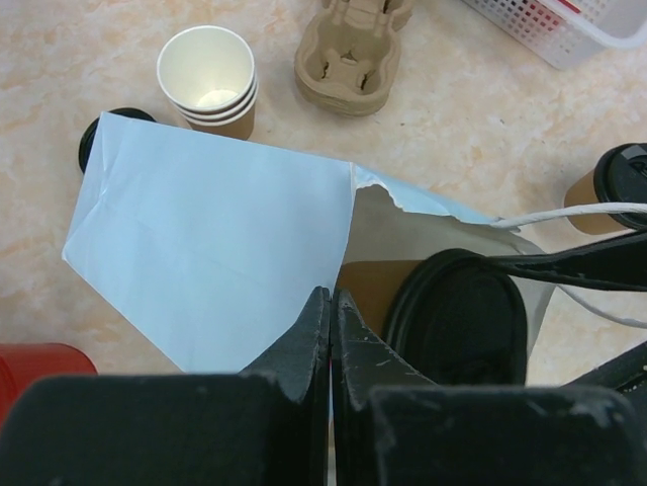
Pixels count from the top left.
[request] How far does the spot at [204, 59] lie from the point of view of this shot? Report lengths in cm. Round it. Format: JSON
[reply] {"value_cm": 43}
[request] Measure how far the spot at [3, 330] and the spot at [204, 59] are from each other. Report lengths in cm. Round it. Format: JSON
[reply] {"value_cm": 34}
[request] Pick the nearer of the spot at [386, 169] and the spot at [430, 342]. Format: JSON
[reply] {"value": "spot at [430, 342]"}
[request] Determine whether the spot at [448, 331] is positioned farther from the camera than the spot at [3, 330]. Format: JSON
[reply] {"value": false}
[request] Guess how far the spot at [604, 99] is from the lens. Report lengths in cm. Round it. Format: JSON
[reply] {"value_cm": 55}
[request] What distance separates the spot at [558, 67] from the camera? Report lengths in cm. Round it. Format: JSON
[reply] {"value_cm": 55}
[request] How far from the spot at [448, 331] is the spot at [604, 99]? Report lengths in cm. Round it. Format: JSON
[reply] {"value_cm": 53}
